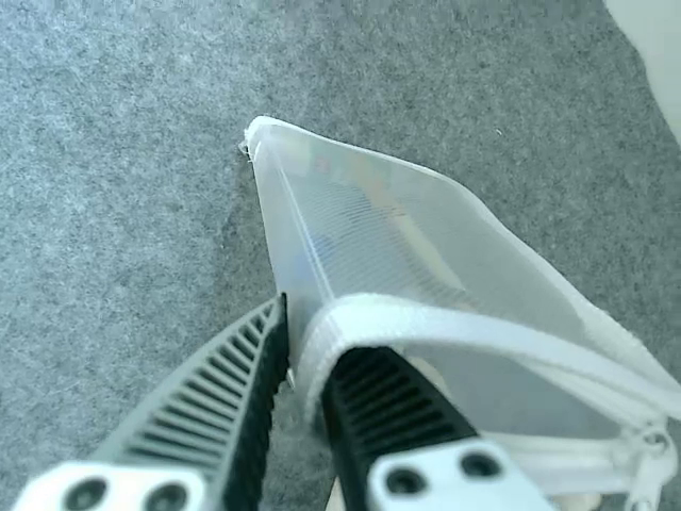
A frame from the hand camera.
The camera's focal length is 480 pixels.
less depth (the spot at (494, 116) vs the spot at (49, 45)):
the spot at (49, 45)
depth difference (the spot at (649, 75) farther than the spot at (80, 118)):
9cm
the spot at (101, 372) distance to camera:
24cm
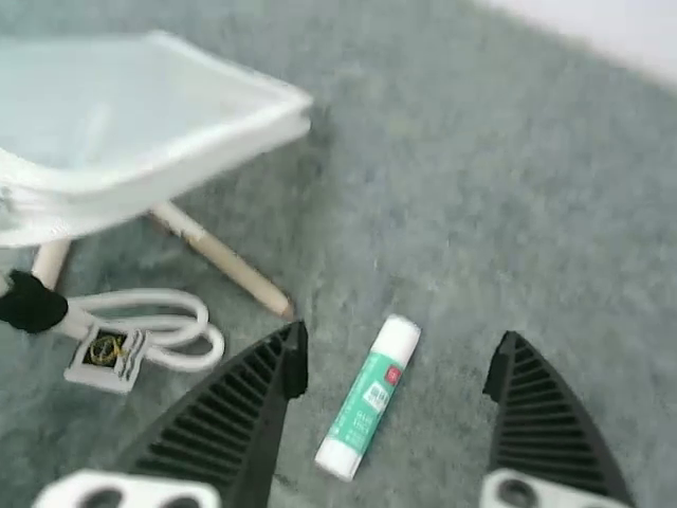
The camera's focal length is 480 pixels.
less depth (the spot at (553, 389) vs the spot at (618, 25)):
the spot at (553, 389)
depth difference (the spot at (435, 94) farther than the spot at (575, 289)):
7cm
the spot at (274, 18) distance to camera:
38cm
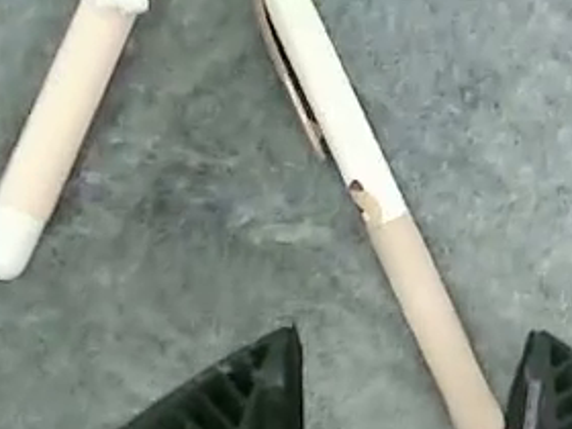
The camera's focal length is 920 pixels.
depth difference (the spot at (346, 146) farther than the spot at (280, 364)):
9cm
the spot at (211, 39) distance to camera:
23cm
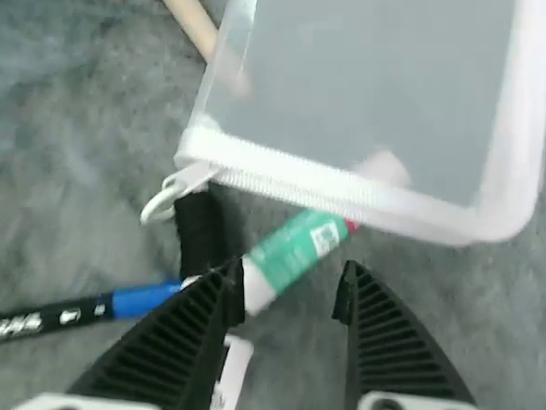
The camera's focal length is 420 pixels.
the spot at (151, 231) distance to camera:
17cm
